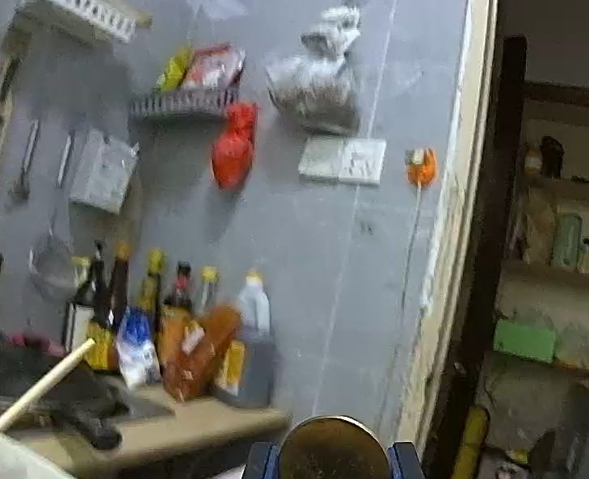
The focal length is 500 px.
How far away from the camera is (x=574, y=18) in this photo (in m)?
1.765

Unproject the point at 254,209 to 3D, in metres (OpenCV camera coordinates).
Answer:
(-0.083, -0.064, 1.051)

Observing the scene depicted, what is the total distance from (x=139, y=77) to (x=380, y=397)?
94.0 centimetres

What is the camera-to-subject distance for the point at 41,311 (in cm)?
99.4

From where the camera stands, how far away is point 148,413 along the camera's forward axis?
74.4 cm

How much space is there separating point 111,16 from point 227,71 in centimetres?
30.0

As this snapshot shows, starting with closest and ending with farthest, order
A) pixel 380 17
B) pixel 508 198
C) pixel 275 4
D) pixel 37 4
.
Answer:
pixel 37 4, pixel 380 17, pixel 275 4, pixel 508 198

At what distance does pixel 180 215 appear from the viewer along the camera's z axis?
115.3 centimetres

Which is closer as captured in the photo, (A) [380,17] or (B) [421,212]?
(B) [421,212]

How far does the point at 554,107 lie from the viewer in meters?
1.986

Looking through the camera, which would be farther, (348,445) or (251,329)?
(251,329)

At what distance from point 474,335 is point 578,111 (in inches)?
45.87

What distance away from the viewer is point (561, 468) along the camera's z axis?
1118mm

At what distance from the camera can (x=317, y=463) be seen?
10.3cm

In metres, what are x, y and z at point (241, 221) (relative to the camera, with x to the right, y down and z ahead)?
(-0.112, -0.039, 1.061)

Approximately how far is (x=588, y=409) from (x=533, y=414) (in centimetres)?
85.2

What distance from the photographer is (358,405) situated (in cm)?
87.0

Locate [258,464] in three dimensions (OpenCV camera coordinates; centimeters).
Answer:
(-0.8, 4.9, 10.1)

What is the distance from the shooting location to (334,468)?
0.101 m

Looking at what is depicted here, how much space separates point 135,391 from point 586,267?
1793 millimetres

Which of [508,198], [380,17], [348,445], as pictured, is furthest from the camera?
[508,198]

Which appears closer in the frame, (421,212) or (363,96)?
(421,212)

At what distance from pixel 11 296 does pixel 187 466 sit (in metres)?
0.515
